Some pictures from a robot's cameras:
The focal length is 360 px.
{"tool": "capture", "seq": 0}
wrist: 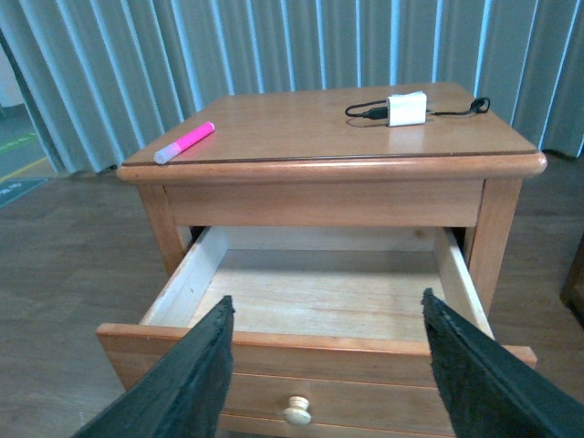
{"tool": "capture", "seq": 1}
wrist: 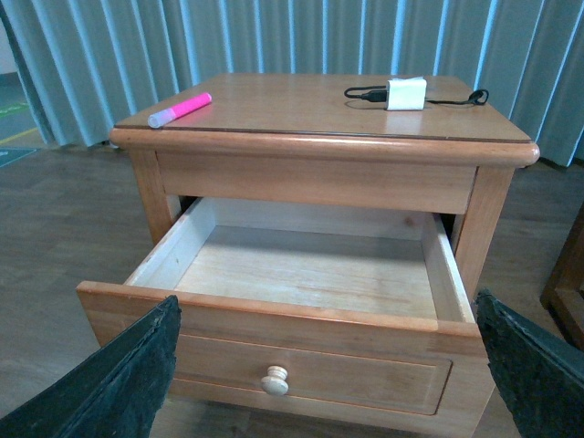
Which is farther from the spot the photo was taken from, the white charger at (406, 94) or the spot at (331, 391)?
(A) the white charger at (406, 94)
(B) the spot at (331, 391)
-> (A)
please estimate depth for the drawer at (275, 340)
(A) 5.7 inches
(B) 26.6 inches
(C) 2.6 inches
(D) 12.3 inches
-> (D)
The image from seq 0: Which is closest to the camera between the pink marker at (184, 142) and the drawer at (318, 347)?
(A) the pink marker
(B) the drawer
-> (B)
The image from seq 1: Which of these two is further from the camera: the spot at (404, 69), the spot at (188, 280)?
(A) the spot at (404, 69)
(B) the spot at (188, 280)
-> (A)
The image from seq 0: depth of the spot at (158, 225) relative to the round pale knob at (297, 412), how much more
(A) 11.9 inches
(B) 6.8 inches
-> (B)
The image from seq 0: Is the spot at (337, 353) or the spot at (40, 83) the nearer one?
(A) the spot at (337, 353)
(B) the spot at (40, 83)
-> (A)
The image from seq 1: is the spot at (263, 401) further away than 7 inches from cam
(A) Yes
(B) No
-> (A)
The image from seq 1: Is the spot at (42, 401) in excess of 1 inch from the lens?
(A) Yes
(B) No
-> (A)
